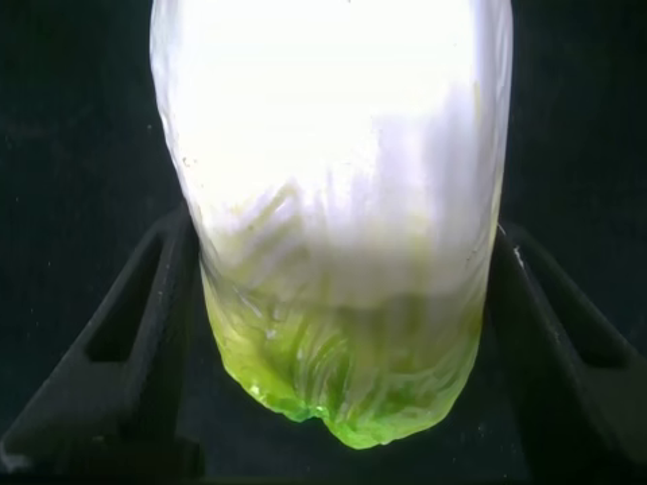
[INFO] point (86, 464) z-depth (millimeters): 59
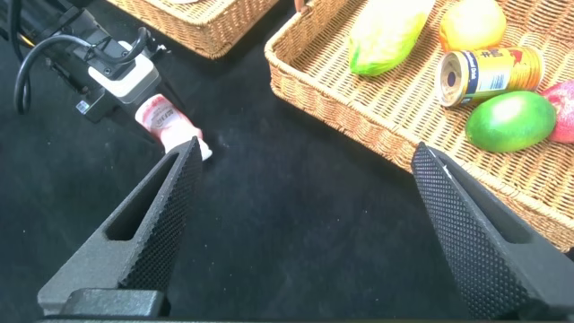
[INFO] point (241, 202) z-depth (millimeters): 353
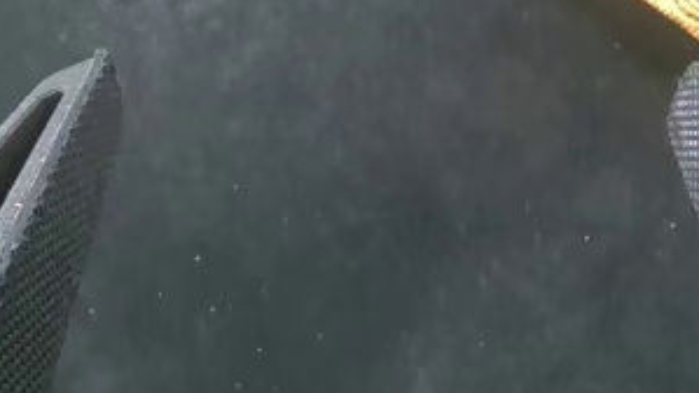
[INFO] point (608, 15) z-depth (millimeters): 328
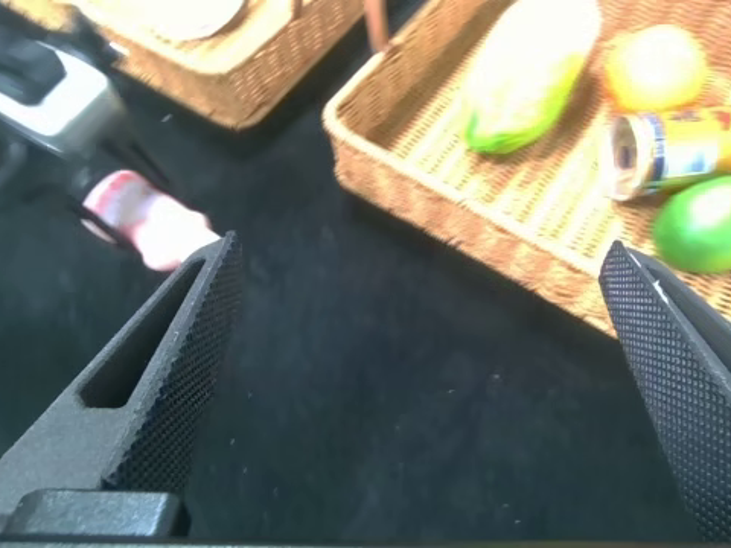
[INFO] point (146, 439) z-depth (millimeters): 79
